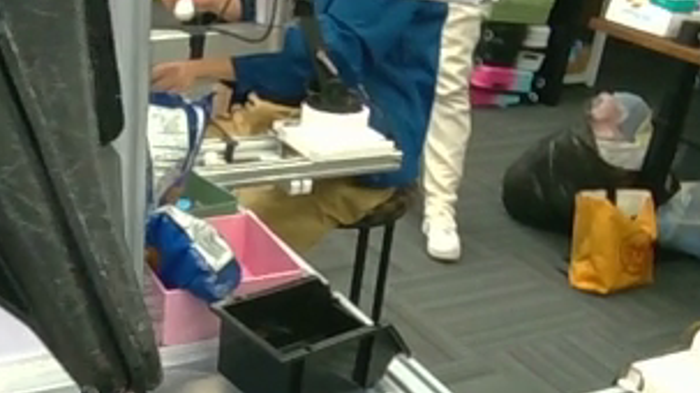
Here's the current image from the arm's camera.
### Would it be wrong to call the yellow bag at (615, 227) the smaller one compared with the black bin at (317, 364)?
Yes

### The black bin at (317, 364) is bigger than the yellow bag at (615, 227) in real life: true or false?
False

